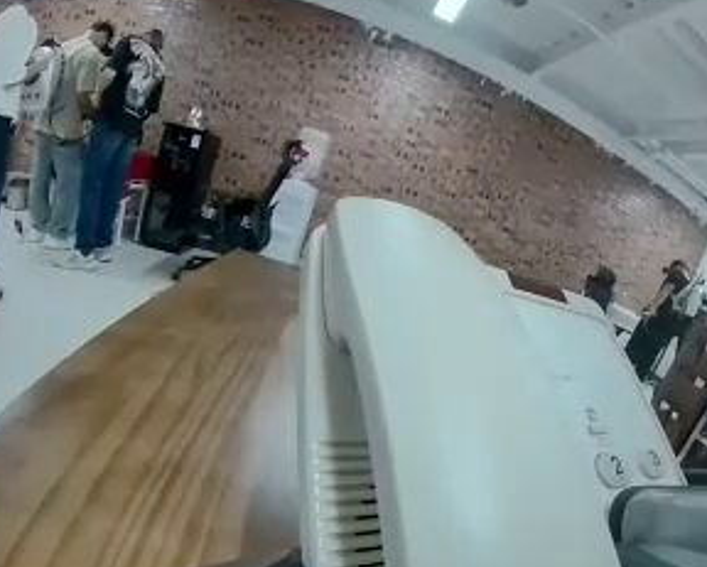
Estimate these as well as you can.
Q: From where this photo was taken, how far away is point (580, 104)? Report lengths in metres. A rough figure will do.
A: Somewhere near 3.24 metres.
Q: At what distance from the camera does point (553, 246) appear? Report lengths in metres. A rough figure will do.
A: Looks like 3.62 metres.
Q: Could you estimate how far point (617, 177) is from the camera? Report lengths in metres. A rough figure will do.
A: 3.42 metres, roughly.
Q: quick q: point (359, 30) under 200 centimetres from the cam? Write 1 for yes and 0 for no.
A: 0
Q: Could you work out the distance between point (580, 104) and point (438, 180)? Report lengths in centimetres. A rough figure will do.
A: roughly 173 centimetres
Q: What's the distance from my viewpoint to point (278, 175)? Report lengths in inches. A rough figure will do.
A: Roughly 104 inches.
